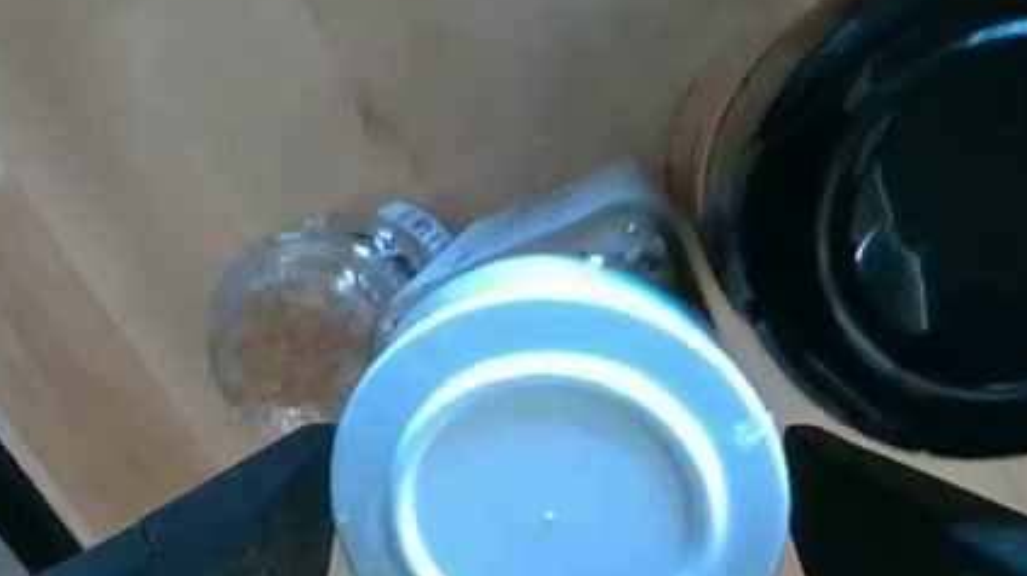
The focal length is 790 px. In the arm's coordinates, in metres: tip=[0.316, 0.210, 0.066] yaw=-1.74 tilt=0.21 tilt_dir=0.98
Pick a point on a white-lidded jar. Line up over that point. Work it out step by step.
White-lidded jar: pixel (546, 499)
Going straight down, the gripper lands at: (559, 457)
Error right in the image ≈ 0.001 m
Error up in the image ≈ 0.006 m (as if seen from straight overhead; perspective puts the point's pixel below the landing spot)
Image right, in the arm's axes = (cos(yaw), sin(yaw)) = (cos(-1.74), sin(-1.74)) = (-0.168, -0.986)
Image up, in the arm's axes = (-sin(yaw), cos(yaw)) = (0.986, -0.168)
Move = error right × image right + error up × image up = 0.001 × (-0.168, -0.986) + 0.006 × (0.986, -0.168) = (0.006, -0.002) m
New position = tip + move = (0.316, 0.210) + (0.006, -0.002) = (0.322, 0.208) m
Distance to move = √(0.006² + (-0.002)²) = 0.006 m
Already lined up (within 0.02 m)? 0.006 < 0.02, so yes
